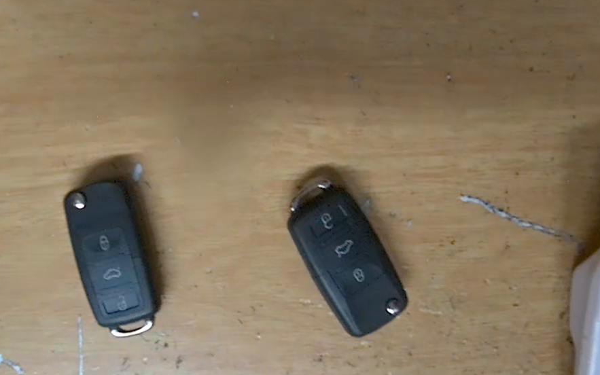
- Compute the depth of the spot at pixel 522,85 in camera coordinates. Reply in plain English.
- Estimated at 9.2 inches.
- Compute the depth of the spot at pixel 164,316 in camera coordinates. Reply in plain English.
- Estimated at 8.1 inches.
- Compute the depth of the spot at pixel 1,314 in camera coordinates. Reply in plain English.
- Estimated at 7.7 inches.
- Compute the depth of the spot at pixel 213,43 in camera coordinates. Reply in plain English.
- Estimated at 8.5 inches.
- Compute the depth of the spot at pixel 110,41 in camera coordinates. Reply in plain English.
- Estimated at 8.2 inches.
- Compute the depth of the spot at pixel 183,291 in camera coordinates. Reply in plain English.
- Estimated at 8.2 inches.
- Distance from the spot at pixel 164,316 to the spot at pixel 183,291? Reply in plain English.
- They're about 0.6 inches apart.
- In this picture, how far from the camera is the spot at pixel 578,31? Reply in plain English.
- It's 9.3 inches away.
